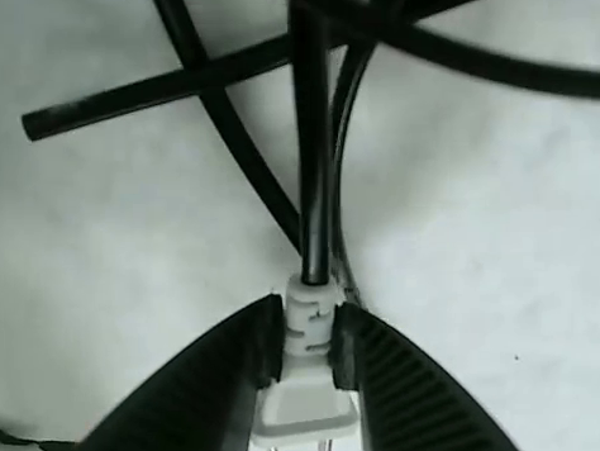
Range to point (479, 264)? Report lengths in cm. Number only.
13.2
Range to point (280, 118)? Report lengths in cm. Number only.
12.1
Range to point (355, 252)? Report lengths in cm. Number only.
13.6
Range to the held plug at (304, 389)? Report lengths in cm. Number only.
12.8
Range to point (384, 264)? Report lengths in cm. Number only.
13.7
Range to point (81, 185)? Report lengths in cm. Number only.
14.2
